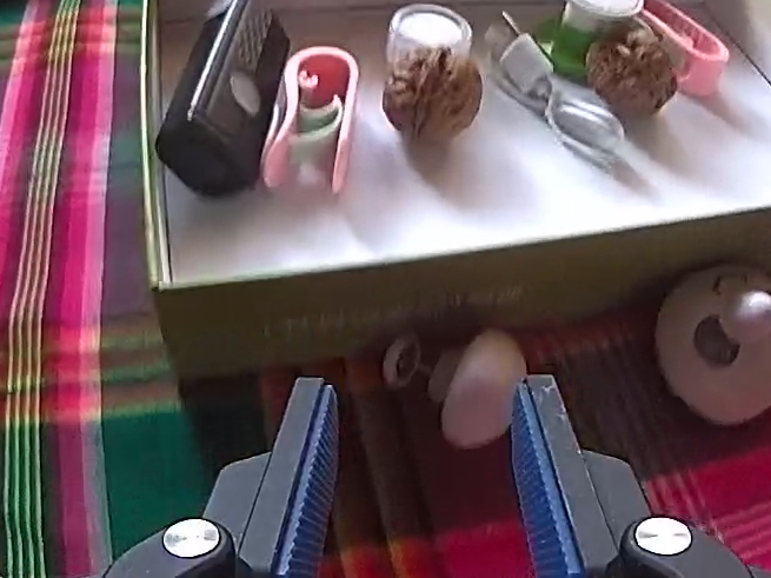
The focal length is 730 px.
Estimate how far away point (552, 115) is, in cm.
23.2
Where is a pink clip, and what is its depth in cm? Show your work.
Pixel: (314, 119)
Edges: (276, 114), (352, 124)
Span in the image = √((352 - 276)² + (124 - 114)²) = 77 px
Actual span ≈ 2.1 cm
Distance = focal length × actual span / span in the image = 730 × 2.1 / 77 = 19.9 cm
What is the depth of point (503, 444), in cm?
15.8
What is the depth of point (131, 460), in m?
0.142
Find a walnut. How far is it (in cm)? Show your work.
Pixel: (432, 92)
Edges: (383, 95), (480, 95)
Span in the image = 480 - 383 = 97 px
Actual span ≈ 2.8 cm
Distance = focal length × actual span / span in the image = 730 × 2.8 / 97 = 21.1 cm
